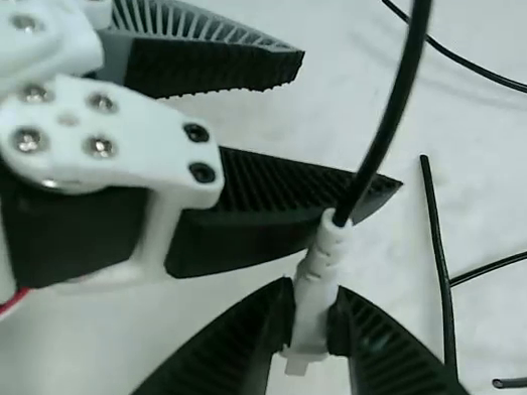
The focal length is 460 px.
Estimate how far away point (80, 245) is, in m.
0.087
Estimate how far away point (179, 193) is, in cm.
8.6
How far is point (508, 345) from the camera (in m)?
0.210
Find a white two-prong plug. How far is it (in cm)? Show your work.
Location: (315, 273)
Opposite edges: (294, 287), (336, 296)
Size in the image = √((336 - 294)² + (296 - 287)²) = 43 px
Actual size ≈ 1.2 cm
Depth = focal length × actual size / size in the image = 460 × 1.2 / 43 = 12.8 cm
